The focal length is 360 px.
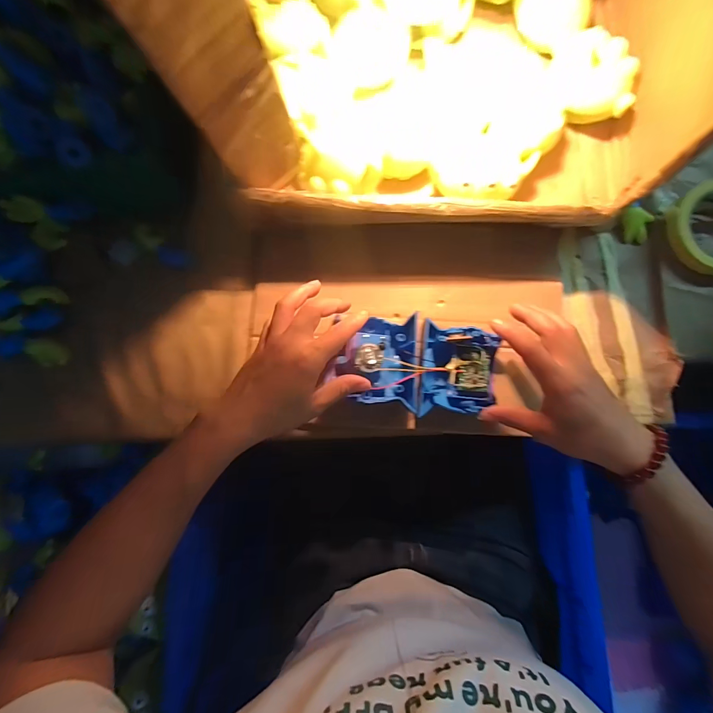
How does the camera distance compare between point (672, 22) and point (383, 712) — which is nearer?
point (383, 712)

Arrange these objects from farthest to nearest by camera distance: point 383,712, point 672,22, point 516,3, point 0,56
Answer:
point 516,3, point 672,22, point 0,56, point 383,712

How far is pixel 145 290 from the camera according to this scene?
1.293 feet

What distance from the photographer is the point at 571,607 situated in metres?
0.435

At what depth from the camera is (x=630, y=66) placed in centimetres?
36.9

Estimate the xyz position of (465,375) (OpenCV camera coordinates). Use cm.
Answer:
(10.8, 1.9, 35.3)

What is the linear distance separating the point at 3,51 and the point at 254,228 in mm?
216

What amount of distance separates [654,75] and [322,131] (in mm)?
356

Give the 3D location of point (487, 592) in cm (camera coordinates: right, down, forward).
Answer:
(15.6, 28.0, 41.8)

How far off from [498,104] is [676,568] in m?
0.506

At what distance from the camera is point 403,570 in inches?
16.05

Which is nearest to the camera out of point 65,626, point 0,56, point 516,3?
point 65,626

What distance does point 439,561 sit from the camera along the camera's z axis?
16.82 inches

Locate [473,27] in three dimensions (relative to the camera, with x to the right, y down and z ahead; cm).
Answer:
(13.9, -38.7, 43.0)

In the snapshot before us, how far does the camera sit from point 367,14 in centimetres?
39.1

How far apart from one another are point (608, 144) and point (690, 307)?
0.209 meters

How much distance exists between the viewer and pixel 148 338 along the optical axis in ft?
1.268

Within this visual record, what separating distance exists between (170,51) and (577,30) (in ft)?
1.437

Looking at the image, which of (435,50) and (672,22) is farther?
(435,50)

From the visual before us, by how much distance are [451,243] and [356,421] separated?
0.214 meters

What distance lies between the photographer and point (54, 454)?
50.5 cm

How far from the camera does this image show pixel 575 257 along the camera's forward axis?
1.306 feet

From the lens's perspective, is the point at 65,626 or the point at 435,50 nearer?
the point at 65,626
